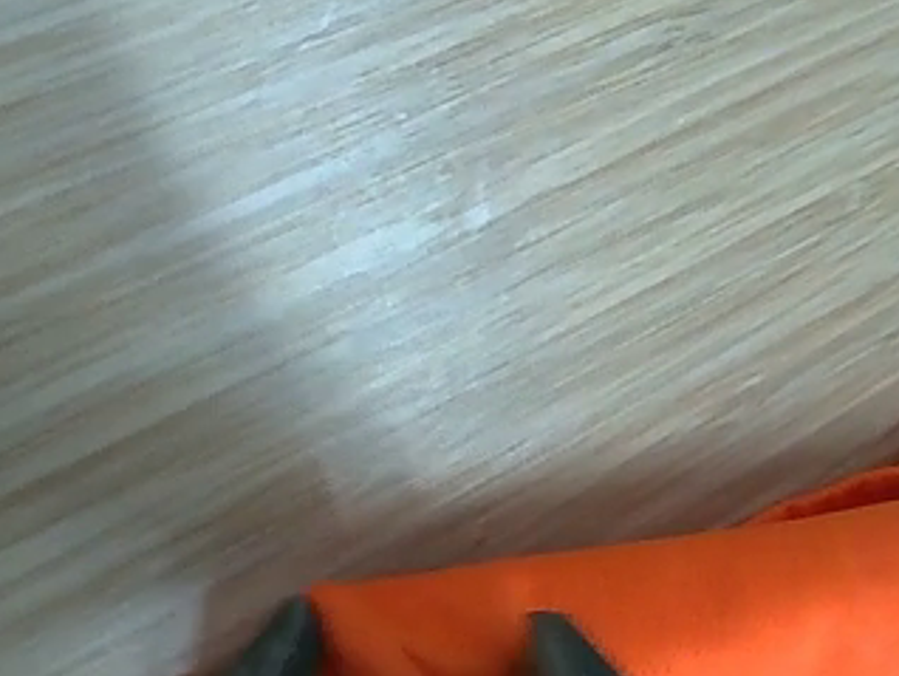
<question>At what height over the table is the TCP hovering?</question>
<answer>0.024 m</answer>
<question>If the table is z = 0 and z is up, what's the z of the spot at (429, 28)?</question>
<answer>0.000 m</answer>
